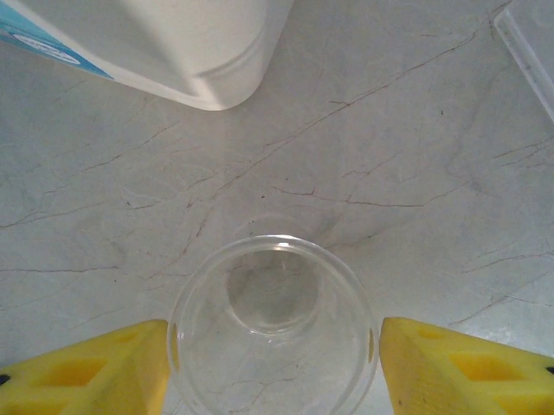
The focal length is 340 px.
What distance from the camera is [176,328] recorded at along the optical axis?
0.443 feet

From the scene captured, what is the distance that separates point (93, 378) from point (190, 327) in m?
0.074

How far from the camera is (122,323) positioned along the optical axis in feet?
0.446

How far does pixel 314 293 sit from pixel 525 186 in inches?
3.80

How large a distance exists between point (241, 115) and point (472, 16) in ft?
0.341

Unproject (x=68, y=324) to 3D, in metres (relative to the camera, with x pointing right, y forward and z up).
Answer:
(-0.082, 0.136, -0.047)

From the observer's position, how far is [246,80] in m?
0.132

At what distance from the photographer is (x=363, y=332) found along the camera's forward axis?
0.136 m

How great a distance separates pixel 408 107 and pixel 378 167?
2.8cm

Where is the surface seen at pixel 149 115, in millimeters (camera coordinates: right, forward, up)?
(-50, 138, 38)

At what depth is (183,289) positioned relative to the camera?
13.6cm

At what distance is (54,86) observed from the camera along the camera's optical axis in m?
0.138

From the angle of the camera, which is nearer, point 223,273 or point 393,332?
point 393,332

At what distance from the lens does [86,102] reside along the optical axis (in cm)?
13.8

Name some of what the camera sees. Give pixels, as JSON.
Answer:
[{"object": "tiny clear beaker", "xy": [272, 303]}]

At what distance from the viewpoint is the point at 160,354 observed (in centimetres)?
8.5
